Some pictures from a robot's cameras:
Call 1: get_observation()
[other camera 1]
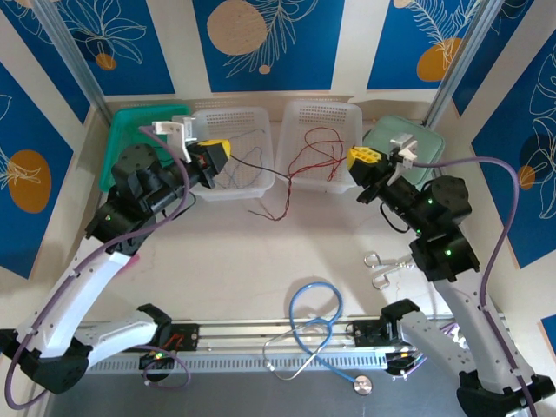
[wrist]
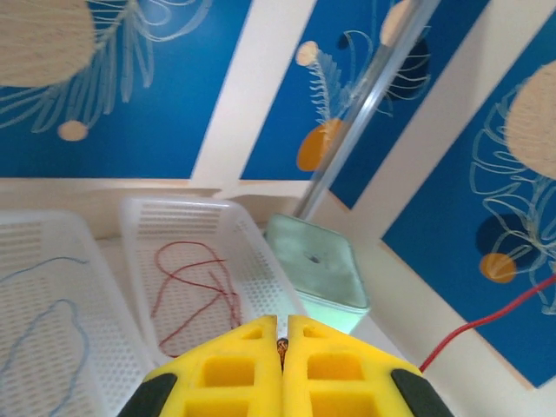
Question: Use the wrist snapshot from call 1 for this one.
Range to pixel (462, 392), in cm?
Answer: 73.2 centimetres

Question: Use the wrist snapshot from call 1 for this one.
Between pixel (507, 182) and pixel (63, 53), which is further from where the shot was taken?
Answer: Pixel (507, 182)

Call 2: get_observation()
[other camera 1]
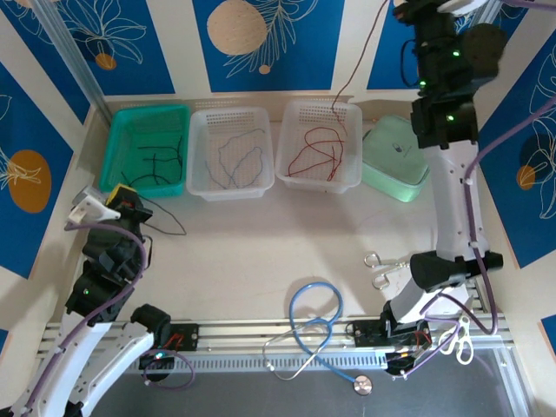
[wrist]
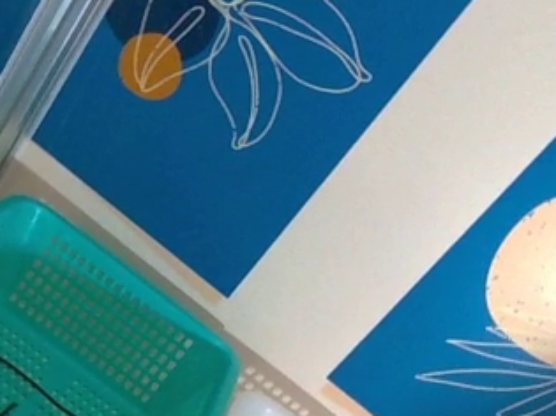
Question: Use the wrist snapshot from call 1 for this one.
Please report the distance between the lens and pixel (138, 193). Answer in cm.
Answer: 66.1 centimetres

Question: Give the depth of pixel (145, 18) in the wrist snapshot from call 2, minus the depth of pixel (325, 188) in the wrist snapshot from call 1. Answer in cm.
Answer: -34.2 centimetres

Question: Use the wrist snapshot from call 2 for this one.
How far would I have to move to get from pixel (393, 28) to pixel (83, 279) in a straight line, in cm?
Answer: 35.0 centimetres

